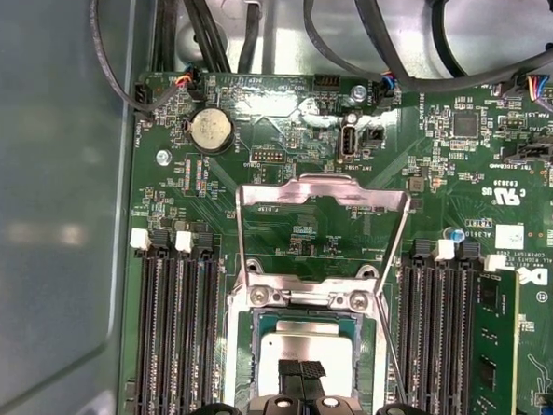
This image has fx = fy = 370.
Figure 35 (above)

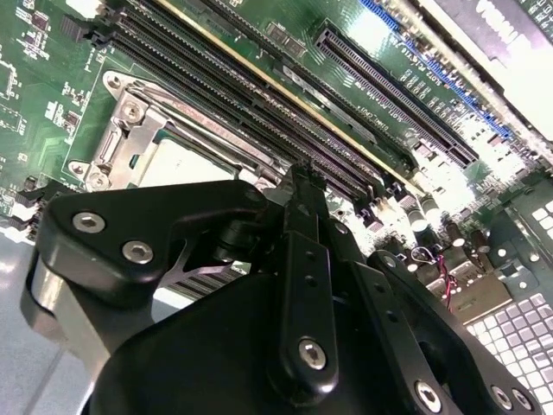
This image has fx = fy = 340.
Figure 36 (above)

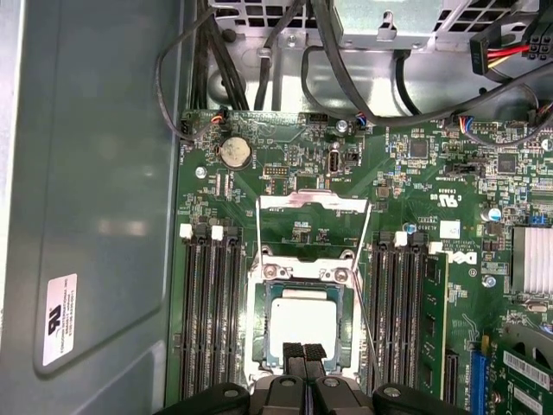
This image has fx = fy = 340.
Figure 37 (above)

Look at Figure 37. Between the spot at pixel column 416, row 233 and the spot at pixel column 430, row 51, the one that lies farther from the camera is the spot at pixel column 430, row 51.
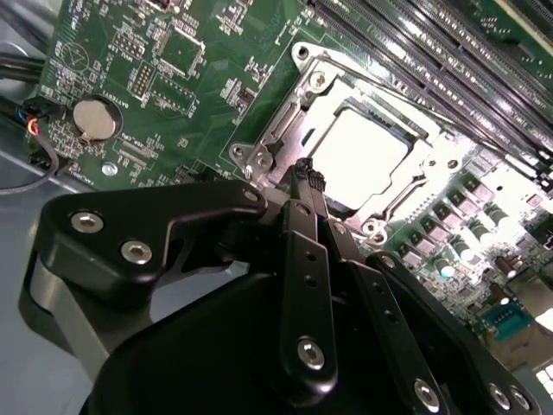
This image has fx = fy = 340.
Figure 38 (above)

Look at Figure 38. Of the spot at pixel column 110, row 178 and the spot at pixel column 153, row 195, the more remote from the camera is the spot at pixel column 110, row 178.
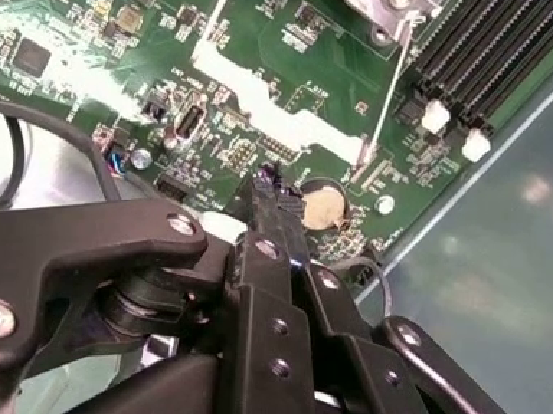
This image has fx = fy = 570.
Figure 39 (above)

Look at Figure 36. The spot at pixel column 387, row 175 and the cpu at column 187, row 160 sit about four inches from each other.
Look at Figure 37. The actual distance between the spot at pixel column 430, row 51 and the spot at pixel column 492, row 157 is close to three inches.
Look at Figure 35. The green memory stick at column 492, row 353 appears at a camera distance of six inches.
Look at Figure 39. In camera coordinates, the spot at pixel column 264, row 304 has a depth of four inches.
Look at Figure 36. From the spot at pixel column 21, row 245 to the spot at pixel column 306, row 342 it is eight inches.
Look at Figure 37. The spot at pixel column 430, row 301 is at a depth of eight inches.
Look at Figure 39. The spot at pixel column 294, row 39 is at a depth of eight inches.
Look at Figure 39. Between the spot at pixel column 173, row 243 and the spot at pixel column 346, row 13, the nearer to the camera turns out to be the spot at pixel column 173, row 243.
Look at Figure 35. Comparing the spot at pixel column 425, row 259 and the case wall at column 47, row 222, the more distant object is the spot at pixel column 425, row 259.
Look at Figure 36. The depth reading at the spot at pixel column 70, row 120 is six inches.
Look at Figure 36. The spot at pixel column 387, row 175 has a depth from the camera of six inches.
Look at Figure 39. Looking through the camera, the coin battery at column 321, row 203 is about nine inches away.
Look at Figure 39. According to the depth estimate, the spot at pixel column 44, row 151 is nine inches from the camera.
